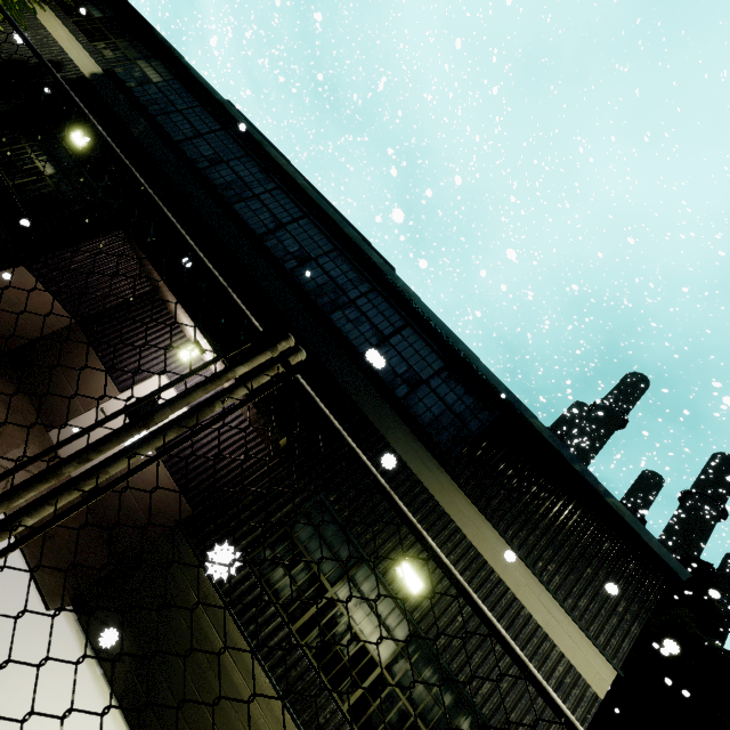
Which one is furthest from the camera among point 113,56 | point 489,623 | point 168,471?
point 113,56

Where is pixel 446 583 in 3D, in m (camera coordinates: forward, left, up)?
(5.84, -1.30, -3.49)

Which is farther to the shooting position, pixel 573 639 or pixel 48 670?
pixel 573 639

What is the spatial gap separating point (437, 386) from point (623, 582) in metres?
4.63

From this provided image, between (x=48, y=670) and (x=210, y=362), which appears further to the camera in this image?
(x=48, y=670)

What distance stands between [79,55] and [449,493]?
49.8 feet

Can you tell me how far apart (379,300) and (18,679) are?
7.59 m

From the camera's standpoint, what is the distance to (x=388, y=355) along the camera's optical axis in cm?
776

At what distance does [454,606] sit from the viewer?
571cm

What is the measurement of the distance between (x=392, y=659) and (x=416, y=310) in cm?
631

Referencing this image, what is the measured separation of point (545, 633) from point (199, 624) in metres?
5.24

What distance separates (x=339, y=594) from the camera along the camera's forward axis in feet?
18.5

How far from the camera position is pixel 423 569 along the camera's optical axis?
19.3ft

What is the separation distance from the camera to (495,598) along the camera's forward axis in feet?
19.2

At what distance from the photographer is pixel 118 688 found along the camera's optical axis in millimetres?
4656

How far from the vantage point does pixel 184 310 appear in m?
6.71

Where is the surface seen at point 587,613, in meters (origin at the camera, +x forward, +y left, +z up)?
(5.99, -3.66, -4.07)

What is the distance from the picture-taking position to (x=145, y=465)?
1226 mm

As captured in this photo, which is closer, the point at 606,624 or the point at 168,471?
the point at 606,624

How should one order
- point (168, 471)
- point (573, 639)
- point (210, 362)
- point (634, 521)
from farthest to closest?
point (168, 471)
point (634, 521)
point (573, 639)
point (210, 362)

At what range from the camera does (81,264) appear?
7.89 m

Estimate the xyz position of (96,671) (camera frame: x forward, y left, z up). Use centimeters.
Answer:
(464, 342, -389)

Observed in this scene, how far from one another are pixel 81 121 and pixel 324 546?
11613 millimetres
